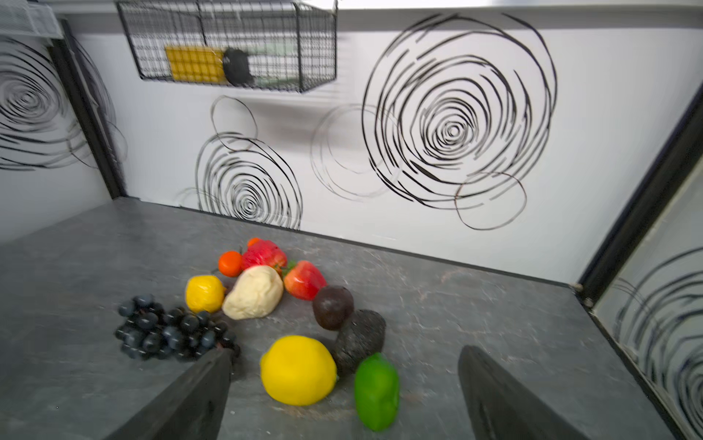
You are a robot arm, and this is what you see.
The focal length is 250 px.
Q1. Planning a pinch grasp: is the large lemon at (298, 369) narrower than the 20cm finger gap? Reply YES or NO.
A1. YES.

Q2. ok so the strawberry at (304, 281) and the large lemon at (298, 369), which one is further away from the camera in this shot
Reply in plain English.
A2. Ranking the strawberry at (304, 281) and the large lemon at (298, 369) by depth, the farther comes out as the strawberry.

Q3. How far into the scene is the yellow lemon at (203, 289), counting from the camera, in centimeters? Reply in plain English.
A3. Along the camera's viewing axis, the yellow lemon at (203, 289) is 36.3cm out.

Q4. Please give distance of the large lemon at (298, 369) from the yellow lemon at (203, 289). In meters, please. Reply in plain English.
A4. The distance of the large lemon at (298, 369) from the yellow lemon at (203, 289) is about 0.195m.

